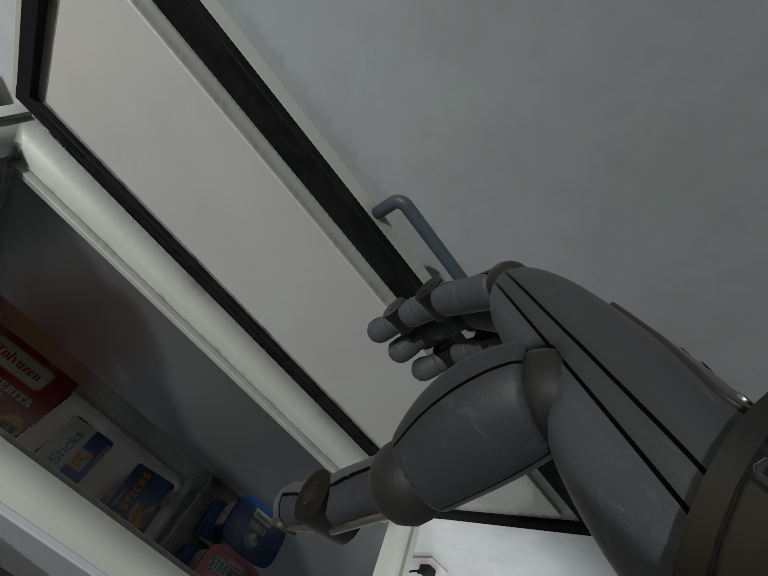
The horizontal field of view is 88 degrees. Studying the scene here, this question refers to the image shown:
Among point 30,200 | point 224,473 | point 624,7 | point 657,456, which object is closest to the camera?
point 657,456

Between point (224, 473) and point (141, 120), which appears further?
point (224, 473)

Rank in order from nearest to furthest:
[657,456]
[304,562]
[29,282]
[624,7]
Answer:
[657,456] < [624,7] < [29,282] < [304,562]

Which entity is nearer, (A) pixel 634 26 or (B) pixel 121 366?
(A) pixel 634 26

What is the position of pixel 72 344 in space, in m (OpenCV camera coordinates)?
(-0.757, 0.137, 0.960)

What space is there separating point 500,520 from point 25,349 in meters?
1.180

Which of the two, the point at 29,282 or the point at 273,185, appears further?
the point at 29,282

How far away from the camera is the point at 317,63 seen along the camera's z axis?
0.488 metres

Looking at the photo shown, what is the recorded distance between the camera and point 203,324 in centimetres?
73.5

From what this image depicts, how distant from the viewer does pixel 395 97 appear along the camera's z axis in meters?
0.481

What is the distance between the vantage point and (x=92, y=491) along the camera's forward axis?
1073mm

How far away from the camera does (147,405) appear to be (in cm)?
101.2

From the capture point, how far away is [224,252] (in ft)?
1.996

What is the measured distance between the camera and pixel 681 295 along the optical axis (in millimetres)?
499

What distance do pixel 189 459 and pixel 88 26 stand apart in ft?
3.460

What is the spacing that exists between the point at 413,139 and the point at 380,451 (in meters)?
0.468

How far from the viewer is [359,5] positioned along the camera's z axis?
0.440m

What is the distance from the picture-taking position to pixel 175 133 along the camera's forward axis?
1.632 feet

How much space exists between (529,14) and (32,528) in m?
0.801

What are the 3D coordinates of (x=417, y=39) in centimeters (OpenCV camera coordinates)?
(3.7, -27.6, 43.9)

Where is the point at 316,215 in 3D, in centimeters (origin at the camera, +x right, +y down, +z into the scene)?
(-8.4, -9.0, 49.1)

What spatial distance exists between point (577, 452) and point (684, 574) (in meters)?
0.020

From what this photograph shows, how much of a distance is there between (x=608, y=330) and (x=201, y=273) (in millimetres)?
695
